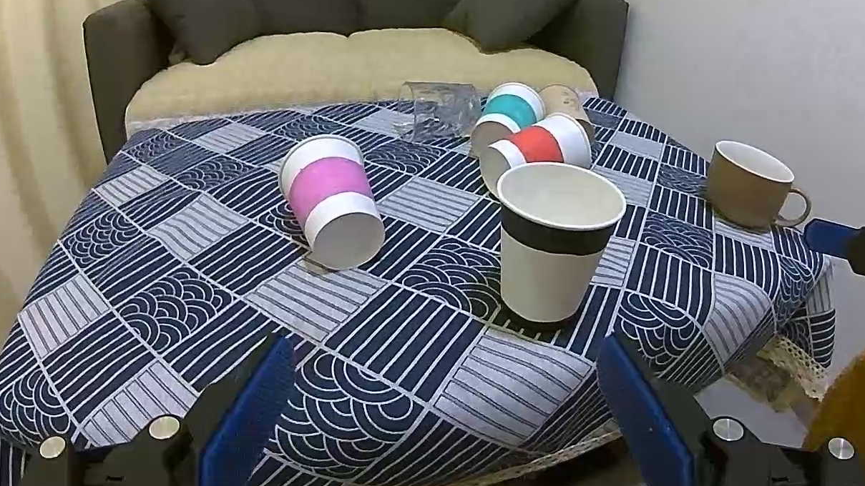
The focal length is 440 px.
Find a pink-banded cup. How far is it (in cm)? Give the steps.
Pixel: (331, 198)
Edges: (294, 219), (370, 185)
Size in the image = √((370 − 294)² + (219 − 185)²) = 83 px
Real size ≈ 6.0 cm
Distance from the camera = focal length × real size ÷ size in the image = 440 × 6.0 ÷ 83 = 31.8 cm
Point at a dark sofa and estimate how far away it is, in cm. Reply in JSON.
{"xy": [352, 16], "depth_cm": 127.4}
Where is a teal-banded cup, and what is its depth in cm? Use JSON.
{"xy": [511, 104], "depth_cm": 47.4}
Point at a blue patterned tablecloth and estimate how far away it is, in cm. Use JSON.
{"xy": [174, 315], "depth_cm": 25.6}
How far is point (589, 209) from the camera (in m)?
0.245
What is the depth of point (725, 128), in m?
0.800
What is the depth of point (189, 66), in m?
0.860
